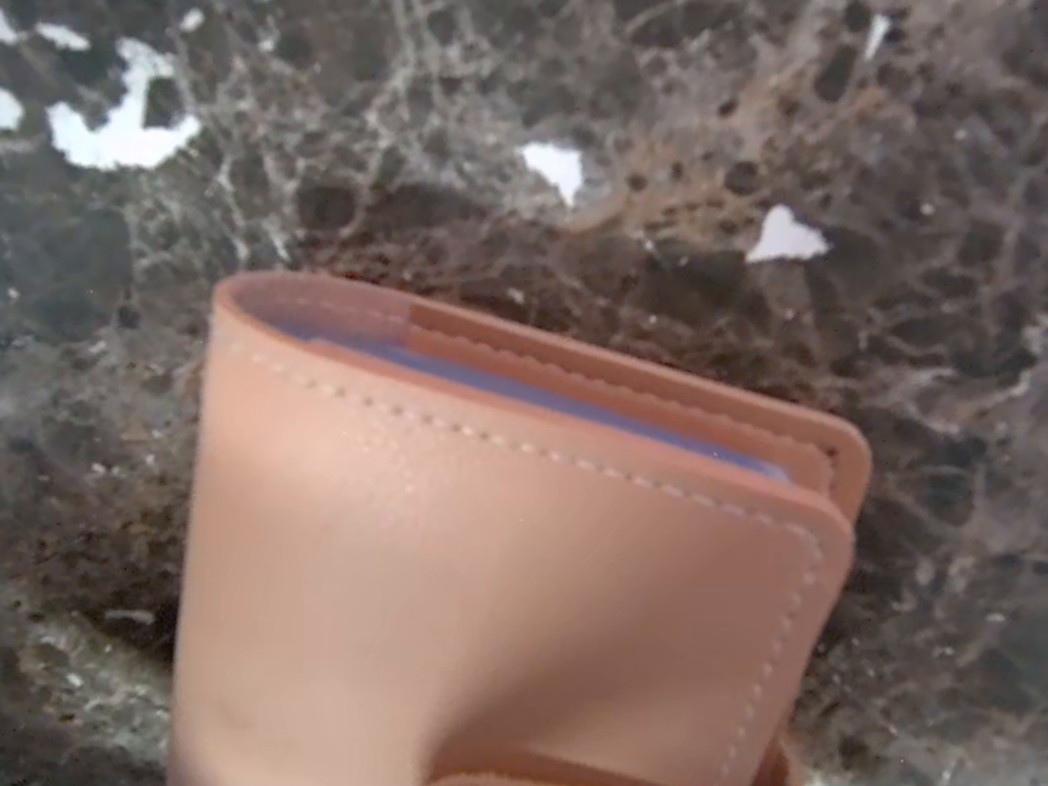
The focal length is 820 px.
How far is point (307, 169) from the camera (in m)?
0.103
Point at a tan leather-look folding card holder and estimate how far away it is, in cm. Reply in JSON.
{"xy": [522, 542], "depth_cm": 8.6}
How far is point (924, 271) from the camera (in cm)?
9.3
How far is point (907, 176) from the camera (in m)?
0.091
